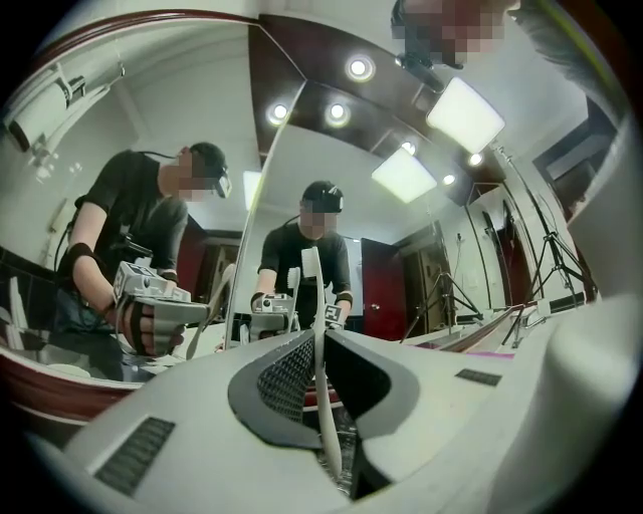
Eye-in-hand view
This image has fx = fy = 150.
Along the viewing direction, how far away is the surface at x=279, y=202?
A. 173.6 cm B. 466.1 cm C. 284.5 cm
A
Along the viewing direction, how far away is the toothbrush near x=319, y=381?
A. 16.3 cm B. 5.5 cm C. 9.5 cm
C
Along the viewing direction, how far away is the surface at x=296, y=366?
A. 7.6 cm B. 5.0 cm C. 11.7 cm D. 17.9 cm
A
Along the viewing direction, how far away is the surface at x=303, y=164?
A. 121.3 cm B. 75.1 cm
A
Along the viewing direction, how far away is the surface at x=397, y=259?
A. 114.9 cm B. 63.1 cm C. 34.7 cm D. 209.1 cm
D
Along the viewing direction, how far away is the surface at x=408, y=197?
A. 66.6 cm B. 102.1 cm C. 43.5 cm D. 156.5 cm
B
